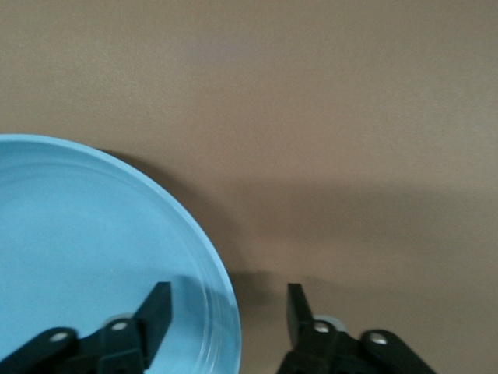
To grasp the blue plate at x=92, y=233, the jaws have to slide left.
